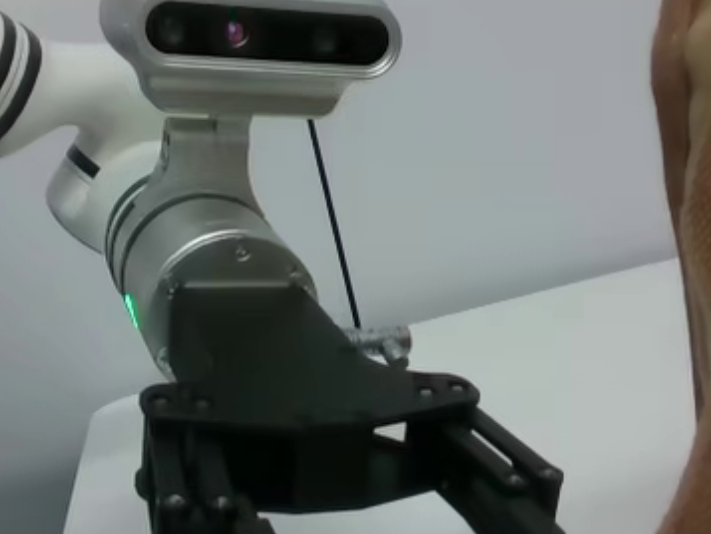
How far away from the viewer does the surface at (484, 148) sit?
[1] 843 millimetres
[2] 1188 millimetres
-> [1]
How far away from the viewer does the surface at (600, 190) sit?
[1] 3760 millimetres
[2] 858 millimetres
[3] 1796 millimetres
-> [2]
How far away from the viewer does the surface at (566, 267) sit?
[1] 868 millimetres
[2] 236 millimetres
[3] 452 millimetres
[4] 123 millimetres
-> [1]
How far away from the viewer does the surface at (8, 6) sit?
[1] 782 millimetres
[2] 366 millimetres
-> [1]
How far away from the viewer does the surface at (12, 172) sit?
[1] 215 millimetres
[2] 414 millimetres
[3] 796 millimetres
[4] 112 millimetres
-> [3]
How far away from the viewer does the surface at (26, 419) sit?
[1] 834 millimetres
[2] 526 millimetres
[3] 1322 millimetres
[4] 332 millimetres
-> [1]
